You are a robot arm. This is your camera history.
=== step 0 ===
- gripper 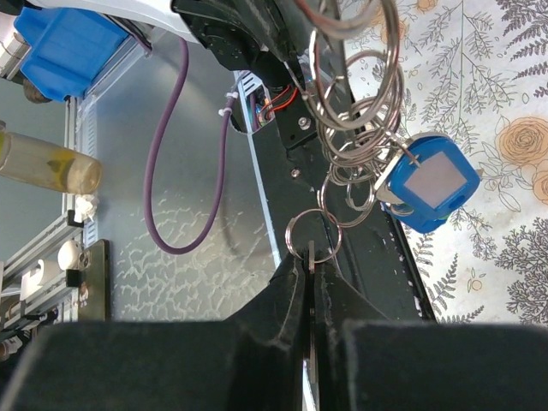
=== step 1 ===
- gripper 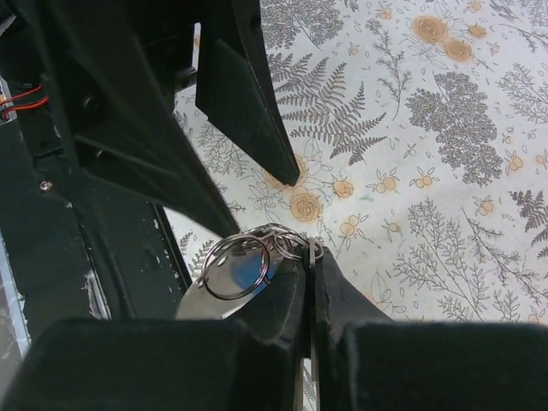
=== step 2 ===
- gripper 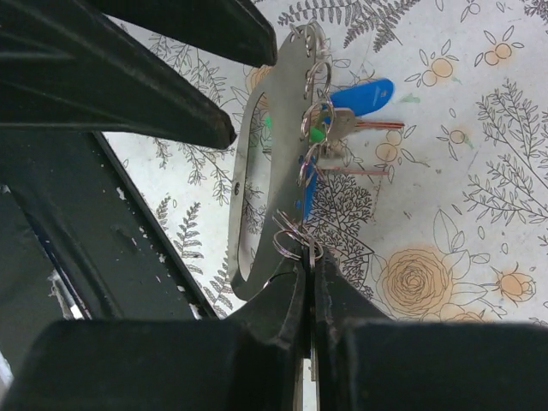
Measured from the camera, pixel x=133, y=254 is twenty-four centimetres away.
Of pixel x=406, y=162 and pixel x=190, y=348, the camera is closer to pixel x=190, y=348.
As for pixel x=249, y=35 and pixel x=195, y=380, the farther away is pixel x=249, y=35.
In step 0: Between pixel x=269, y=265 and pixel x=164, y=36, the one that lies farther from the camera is pixel x=164, y=36.
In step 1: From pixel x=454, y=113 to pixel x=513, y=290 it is eighteen centimetres.
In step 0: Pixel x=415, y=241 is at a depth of thirty centimetres.
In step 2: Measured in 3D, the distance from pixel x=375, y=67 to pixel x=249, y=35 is fifteen centimetres.
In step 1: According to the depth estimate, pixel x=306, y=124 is thirty-seven centimetres from the camera.
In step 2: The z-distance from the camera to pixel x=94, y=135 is twenty-five centimetres.
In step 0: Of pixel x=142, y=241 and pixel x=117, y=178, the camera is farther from pixel x=117, y=178.
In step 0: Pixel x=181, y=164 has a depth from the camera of fifty-three centimetres.
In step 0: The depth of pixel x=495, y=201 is twenty-seven centimetres.
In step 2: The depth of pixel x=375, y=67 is twenty-two centimetres.
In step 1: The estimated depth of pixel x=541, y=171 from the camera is thirty-four centimetres.
